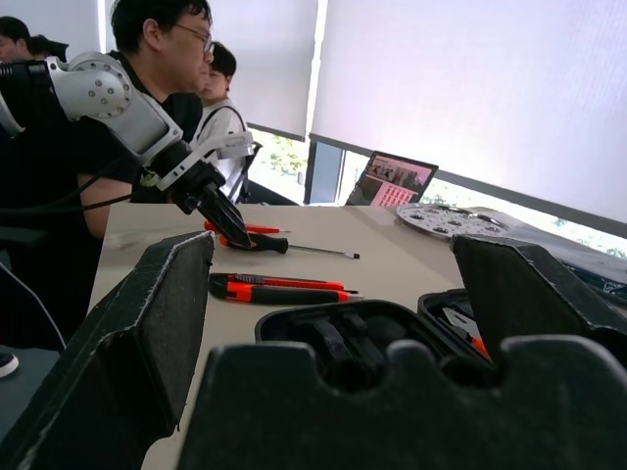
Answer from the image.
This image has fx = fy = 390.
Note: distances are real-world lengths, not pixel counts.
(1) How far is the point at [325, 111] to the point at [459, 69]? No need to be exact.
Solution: 62cm
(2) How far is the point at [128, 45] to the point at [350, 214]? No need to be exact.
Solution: 62cm
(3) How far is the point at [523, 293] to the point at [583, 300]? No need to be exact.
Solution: 1cm
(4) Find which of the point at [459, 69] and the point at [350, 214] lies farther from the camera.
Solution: Looks like the point at [459, 69].
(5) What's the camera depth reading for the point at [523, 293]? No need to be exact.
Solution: It's about 7cm away.
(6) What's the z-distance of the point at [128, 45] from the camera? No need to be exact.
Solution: The camera is 84cm from the point at [128, 45].
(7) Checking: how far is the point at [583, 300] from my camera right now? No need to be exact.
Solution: That's 6cm.
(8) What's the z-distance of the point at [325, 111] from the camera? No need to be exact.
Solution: Approximately 156cm.
